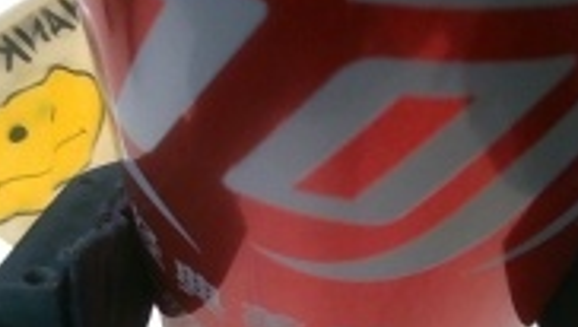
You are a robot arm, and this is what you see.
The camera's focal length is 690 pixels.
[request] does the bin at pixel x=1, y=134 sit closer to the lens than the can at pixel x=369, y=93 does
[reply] No
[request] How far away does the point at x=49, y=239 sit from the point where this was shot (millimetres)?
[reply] The camera is 76 millimetres from the point at x=49, y=239.
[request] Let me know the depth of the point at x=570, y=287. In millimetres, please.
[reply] Approximately 89 millimetres.
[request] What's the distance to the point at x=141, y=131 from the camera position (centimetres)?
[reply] Around 6.2 centimetres.
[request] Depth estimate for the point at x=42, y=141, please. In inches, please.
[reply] Maybe 12.2 inches.
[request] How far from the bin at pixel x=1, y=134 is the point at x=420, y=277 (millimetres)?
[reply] 262 millimetres
